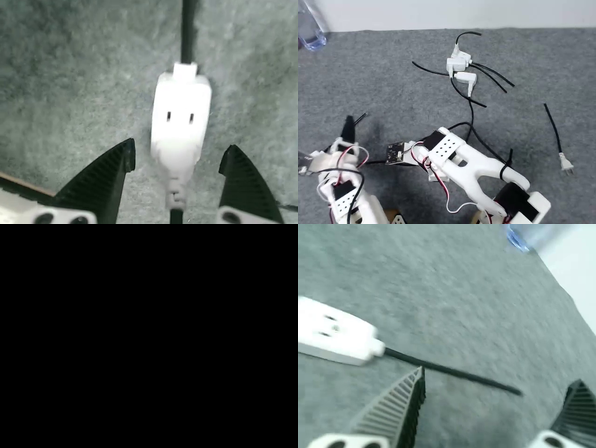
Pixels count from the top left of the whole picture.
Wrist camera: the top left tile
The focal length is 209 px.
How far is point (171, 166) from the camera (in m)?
0.118
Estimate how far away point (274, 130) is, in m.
0.133
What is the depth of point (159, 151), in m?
0.120
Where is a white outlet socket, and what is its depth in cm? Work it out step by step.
Position in the image: (180, 117)
Edges: (151, 131), (203, 139)
Span in the image = √((203 - 151)² + (139 - 131)²) = 53 px
Real span ≈ 3.0 cm
Depth = focal length × real span / span in the image = 209 × 3.0 / 53 = 11.8 cm
